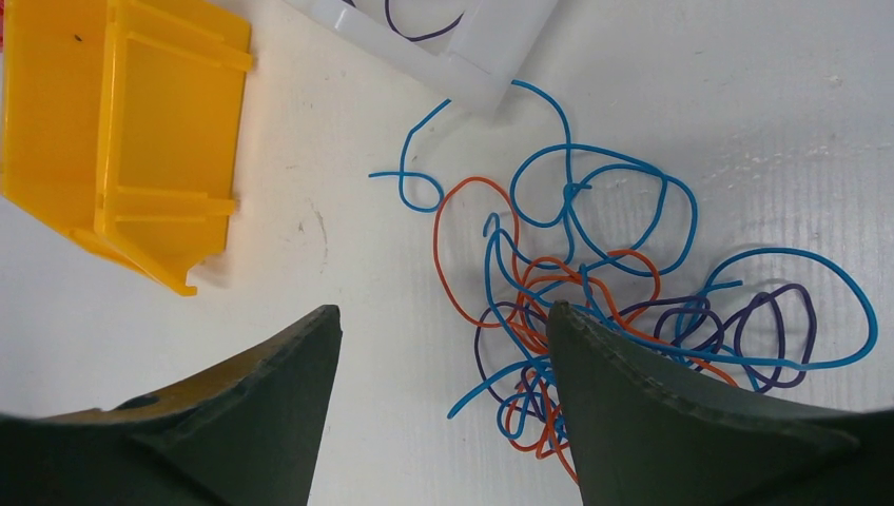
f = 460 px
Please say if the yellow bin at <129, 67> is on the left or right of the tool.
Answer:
left
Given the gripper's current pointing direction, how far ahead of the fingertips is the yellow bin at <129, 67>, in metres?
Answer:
0.129
